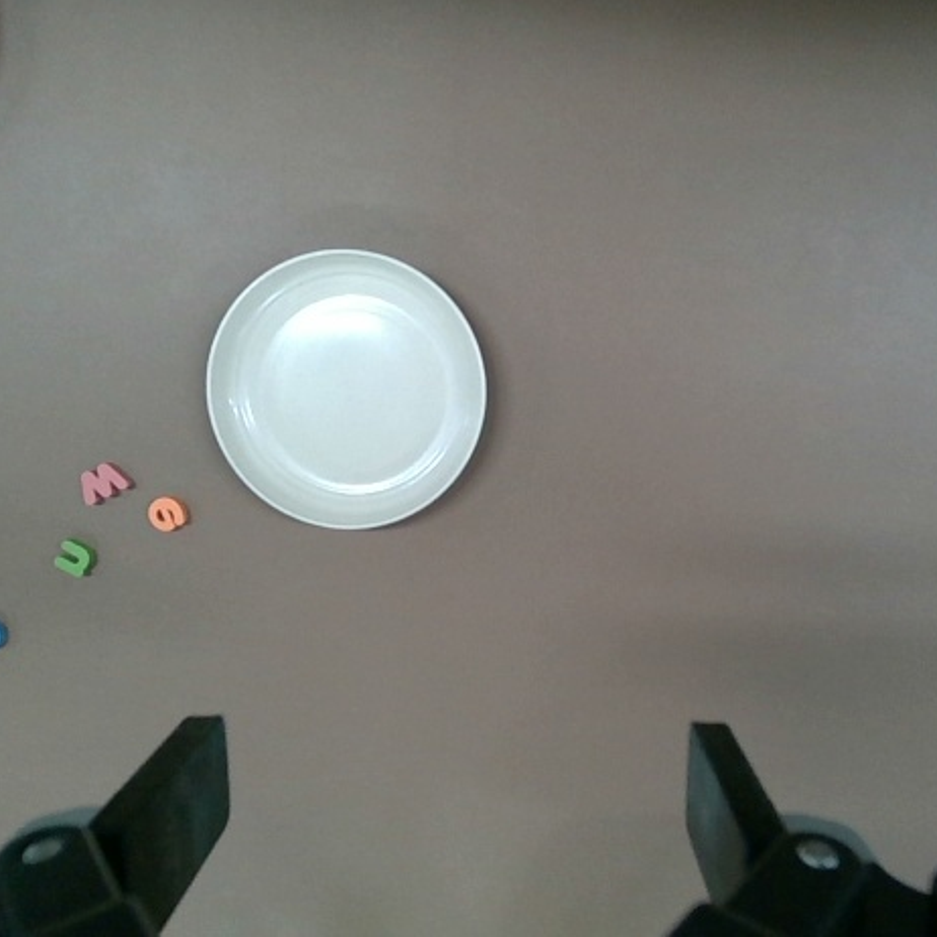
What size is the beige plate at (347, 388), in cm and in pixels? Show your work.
Actual size ≈ 20.1 cm
Edges: (205, 390), (487, 390)
Apparent size = 487 − 205 = 282 px
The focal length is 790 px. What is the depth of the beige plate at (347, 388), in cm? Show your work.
Distance from the camera = focal length × actual size ÷ apparent size = 790 × 20.1 ÷ 282 = 56.3 cm
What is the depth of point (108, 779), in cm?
62.8
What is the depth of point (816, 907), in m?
0.094
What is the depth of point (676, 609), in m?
0.604
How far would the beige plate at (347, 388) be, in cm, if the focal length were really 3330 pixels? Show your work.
Distance from the camera = focal length × actual size ÷ apparent size = 3330 × 20.1 ÷ 282 = 237.4 cm
